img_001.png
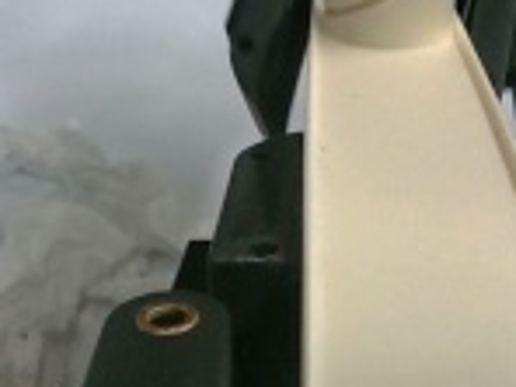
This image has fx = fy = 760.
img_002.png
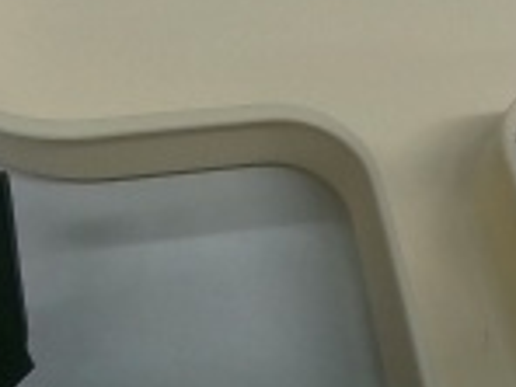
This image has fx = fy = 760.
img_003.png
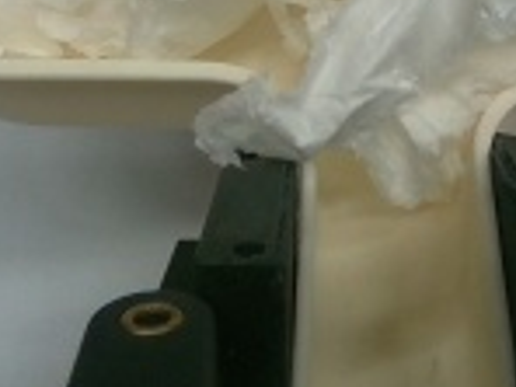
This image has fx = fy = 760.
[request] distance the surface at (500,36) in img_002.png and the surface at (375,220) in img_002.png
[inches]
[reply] 2.5
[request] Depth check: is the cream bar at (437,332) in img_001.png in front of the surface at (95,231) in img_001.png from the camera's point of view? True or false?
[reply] True.
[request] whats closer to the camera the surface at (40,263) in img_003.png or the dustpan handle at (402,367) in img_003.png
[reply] dustpan handle at (402,367) in img_003.png
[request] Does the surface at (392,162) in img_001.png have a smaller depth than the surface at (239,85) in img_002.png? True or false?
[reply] True.
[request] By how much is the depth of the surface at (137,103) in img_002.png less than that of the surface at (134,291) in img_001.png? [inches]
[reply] 5.2
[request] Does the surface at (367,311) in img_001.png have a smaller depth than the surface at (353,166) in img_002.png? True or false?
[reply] True.
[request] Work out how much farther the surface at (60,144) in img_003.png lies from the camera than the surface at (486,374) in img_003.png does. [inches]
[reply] 5.4
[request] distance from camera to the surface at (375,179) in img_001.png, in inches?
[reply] 3.3
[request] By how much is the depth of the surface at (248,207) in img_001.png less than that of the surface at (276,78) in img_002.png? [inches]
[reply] 2.3
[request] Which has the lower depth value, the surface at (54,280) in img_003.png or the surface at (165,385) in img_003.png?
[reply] surface at (165,385) in img_003.png
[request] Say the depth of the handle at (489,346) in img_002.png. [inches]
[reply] 4.9
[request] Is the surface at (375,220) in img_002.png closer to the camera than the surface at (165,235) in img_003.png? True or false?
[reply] True.
